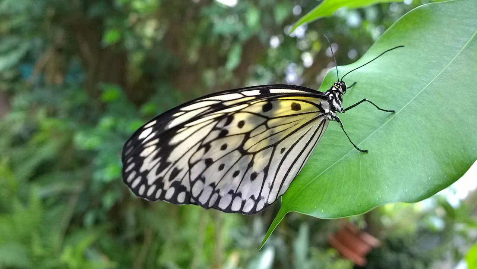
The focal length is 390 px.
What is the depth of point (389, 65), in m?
0.091
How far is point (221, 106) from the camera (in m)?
0.114
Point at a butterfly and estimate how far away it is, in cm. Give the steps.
Position in the image: (232, 145)
Endpoints: (123, 180), (392, 110)
Size in pixels = √((392 - 123)² + (180 - 110)²) = 278 px
Actual size ≈ 8.2 cm
Distance from the camera = focal length · actual size / size in pixels = 390 · 8.2 / 278 = 11.5 cm
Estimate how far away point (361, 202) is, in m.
0.080
